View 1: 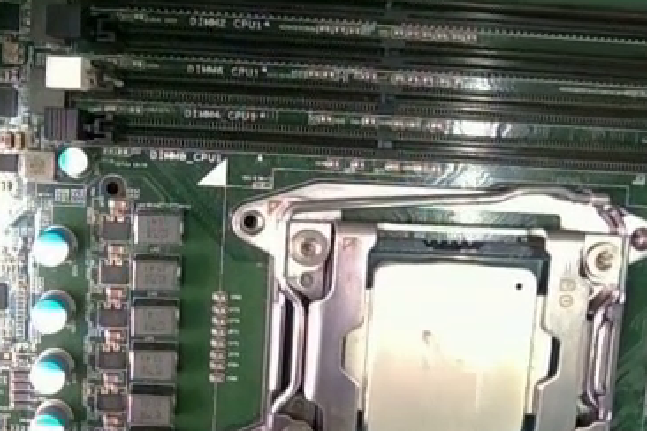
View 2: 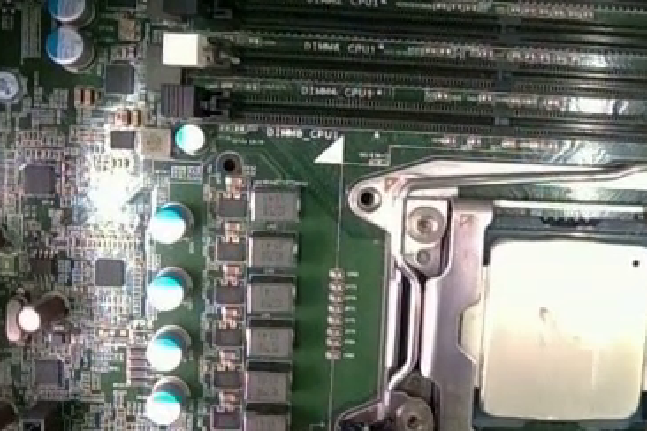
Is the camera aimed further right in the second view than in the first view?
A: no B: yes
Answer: A
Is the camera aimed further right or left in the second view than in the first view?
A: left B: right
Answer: A
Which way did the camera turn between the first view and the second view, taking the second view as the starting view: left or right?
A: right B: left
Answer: A
